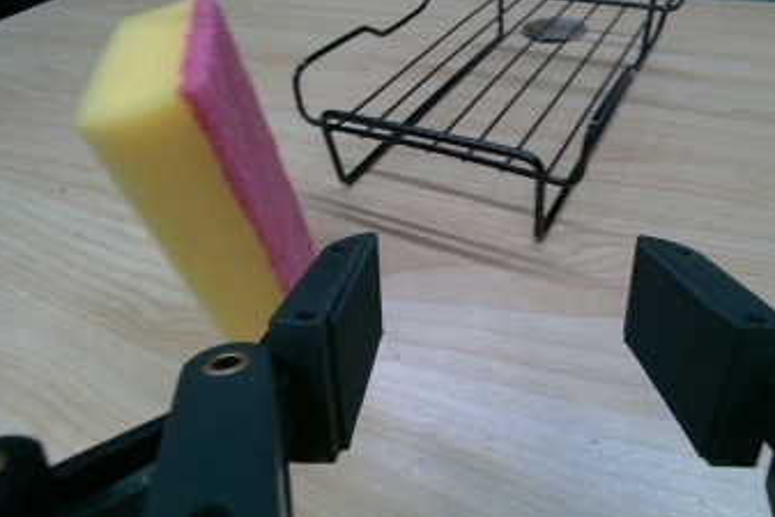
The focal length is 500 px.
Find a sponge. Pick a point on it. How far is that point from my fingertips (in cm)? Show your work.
Where the fingertips would meet: pixel (503, 283), depth ≈ 11.2 cm
Sponge: pixel (171, 122), depth ≈ 11.3 cm
Ahead = object depth − fingertip depth = 11.3 − 11.2 = 0.1 cm
Right of the fingertips ≈ -7.5 cm
Down from the fingertips ≈ -3.6 cm
Distance = √(ahead² + right² + down²) = √(0.1² + (-7.5)² + (-3.6)²) = 8.3 cm
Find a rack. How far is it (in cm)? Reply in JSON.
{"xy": [520, 74], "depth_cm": 33.4}
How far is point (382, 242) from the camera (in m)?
0.229
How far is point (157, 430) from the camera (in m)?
0.063
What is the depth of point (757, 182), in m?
0.238
